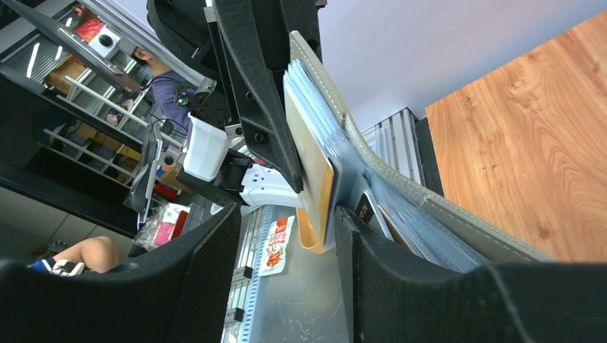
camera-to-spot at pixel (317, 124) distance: 12.8 cm.
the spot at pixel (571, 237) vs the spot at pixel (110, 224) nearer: The spot at pixel (571, 237).
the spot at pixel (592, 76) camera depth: 45.3 cm.
